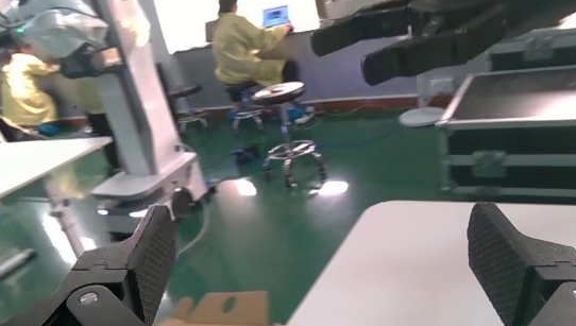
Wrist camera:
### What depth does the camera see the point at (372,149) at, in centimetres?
Maybe 279.0cm.

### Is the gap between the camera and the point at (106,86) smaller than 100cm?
no

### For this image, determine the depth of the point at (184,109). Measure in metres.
I'd say 4.176m.

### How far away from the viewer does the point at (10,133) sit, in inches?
Looks like 158.0in.

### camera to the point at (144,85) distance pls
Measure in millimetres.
I'd say 2245mm.

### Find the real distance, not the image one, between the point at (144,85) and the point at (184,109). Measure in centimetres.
I'd say 194.8cm.

